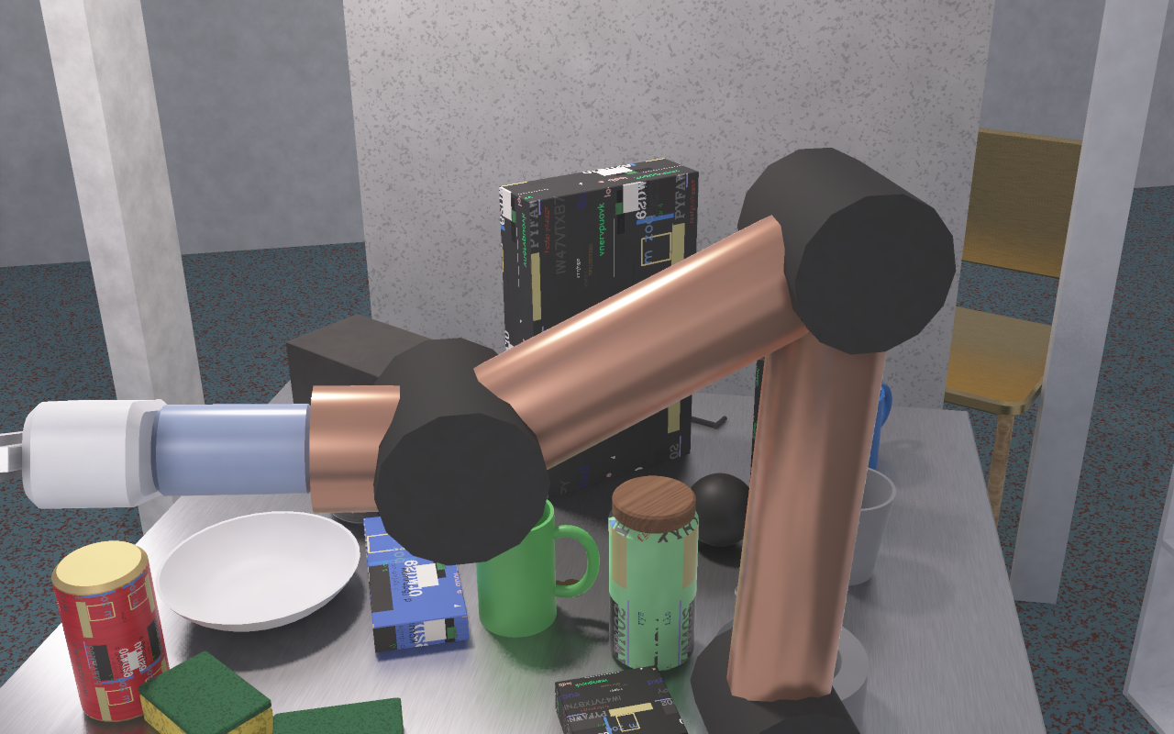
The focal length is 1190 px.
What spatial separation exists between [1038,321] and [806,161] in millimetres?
3323

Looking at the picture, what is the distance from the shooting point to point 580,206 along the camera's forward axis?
107.4cm

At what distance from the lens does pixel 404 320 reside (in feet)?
5.662

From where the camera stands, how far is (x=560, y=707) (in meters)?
0.873

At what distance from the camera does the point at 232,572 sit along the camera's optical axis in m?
1.059

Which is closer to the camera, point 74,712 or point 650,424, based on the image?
point 74,712

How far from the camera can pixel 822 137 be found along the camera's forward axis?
151.2 centimetres

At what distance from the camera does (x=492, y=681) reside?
929 millimetres

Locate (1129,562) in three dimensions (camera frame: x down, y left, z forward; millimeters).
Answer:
(410, -1137, 2502)

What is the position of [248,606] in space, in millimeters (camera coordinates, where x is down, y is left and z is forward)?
(203, 287, 1013)

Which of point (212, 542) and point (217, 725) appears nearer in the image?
point (217, 725)

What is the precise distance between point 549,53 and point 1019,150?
1246 mm

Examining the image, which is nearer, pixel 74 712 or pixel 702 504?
pixel 74 712

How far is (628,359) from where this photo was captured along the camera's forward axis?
584mm

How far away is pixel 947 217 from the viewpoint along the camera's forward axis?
1526mm

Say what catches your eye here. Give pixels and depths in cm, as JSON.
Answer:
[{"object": "sponge", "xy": [204, 700], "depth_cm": 86.4}, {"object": "ball", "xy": [721, 508], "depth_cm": 105.9}]

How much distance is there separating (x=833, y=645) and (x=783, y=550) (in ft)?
0.257

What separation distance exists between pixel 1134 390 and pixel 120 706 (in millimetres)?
2999
